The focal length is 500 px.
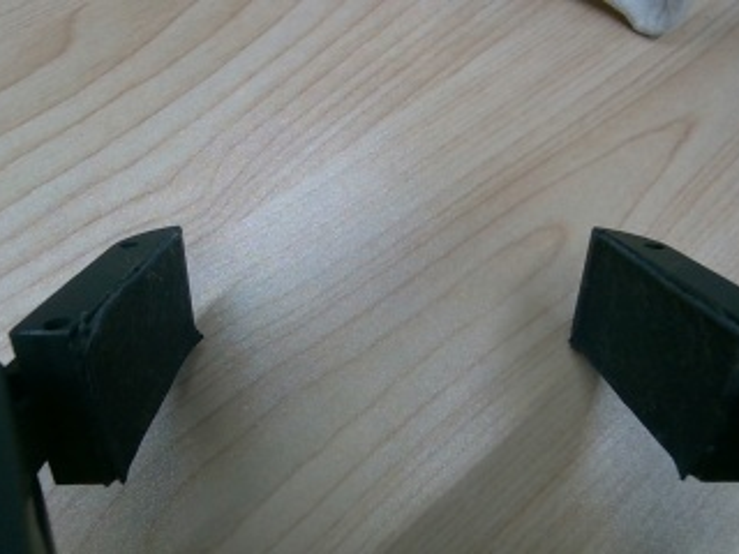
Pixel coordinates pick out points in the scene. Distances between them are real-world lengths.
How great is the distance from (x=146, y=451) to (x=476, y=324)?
0.07 meters

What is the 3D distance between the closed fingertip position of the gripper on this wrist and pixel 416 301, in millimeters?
8

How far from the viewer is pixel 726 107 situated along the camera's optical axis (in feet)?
0.43

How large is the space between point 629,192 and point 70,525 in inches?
5.29

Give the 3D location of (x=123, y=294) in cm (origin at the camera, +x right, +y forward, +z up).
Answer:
(-3.2, 6.3, -0.2)

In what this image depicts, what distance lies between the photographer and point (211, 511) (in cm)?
8.7

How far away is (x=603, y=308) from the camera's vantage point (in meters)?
0.08

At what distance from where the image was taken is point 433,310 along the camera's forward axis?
0.10 meters

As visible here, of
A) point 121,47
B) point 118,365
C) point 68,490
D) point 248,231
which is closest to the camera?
point 118,365

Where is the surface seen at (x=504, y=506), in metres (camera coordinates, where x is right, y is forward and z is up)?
(0.024, 0.090, -0.041)

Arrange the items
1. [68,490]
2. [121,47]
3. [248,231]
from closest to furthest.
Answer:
[68,490] → [248,231] → [121,47]

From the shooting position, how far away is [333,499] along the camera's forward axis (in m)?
0.09

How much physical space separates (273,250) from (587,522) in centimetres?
8.0

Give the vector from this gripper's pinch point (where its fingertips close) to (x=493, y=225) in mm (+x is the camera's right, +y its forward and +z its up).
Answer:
(21, 1, 18)

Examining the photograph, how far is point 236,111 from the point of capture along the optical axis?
0.12 metres

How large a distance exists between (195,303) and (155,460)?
3.1cm

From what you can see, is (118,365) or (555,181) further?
(555,181)

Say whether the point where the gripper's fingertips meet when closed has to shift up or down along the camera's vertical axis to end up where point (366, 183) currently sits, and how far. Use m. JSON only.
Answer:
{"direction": "up", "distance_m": 0.028}

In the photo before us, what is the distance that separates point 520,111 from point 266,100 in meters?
0.06

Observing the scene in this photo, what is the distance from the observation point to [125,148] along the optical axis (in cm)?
11.8

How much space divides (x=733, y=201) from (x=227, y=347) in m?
0.12

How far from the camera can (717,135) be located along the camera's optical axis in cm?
12.8

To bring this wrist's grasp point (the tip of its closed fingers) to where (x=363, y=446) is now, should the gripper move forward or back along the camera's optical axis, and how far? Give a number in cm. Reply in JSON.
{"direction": "back", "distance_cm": 1.9}

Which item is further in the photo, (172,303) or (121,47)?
(121,47)

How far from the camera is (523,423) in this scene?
0.10 metres

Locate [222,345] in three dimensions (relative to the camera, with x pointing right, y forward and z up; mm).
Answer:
(-30, 100, -14)

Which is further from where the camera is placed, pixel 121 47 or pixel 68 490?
pixel 121 47
